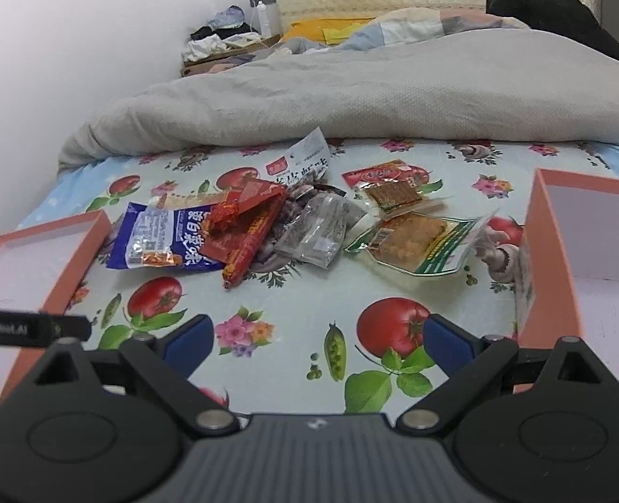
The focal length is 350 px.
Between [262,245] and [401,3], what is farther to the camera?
[401,3]

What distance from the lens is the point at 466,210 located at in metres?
0.394

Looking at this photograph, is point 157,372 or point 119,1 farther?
point 119,1

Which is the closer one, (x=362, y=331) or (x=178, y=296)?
(x=362, y=331)

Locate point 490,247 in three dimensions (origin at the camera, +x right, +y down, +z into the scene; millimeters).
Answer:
(195, -3, 344)

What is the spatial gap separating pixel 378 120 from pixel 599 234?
386 mm

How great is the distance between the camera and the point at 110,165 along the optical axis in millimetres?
692

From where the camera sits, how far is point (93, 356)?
0.077 metres

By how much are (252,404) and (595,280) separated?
1.148 feet

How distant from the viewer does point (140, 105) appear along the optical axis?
2.135 feet

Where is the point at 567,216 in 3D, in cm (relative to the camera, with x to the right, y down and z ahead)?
(23.3, -2.9, 25.4)

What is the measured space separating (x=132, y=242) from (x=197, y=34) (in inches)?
68.44

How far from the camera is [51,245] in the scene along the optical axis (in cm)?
47.8

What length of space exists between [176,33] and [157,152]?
1.340 metres

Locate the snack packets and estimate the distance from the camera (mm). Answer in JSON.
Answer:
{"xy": [294, 226], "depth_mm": 399}

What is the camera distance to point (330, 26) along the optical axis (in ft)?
4.740

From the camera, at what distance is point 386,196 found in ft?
1.433

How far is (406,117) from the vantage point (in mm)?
522
